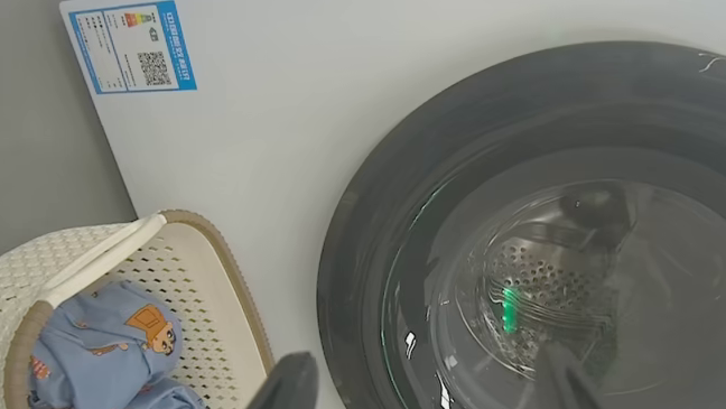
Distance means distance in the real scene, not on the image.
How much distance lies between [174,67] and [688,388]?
520 mm

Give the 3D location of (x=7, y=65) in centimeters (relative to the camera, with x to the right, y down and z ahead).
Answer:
(-27.7, -10.8, 48.6)

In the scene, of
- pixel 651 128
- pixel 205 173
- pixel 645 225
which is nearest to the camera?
pixel 651 128

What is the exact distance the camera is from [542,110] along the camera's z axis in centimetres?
36.7

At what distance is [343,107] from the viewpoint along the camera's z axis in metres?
0.443

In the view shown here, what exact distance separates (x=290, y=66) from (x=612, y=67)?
234 mm

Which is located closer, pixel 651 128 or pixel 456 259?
pixel 651 128

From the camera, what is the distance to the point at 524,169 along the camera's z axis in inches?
16.43

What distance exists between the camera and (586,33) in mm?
364

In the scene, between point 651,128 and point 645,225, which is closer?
point 651,128

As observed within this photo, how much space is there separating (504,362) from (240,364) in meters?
0.267

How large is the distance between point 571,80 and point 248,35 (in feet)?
0.796

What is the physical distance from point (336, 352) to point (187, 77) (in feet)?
0.860

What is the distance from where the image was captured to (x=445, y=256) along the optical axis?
0.475m

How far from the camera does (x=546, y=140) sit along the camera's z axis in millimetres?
384

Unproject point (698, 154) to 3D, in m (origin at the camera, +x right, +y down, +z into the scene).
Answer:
(0.224, -0.035, 0.352)

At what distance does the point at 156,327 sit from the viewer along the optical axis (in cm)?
49.4

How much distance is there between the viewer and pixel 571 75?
0.349 metres

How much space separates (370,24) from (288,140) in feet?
0.385

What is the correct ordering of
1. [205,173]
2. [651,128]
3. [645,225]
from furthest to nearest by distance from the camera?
[205,173], [645,225], [651,128]

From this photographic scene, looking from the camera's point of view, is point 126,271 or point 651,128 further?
point 126,271

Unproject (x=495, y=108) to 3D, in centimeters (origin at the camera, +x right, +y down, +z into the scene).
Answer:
(9.0, -6.5, 37.6)

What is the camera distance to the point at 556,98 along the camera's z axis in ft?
1.179
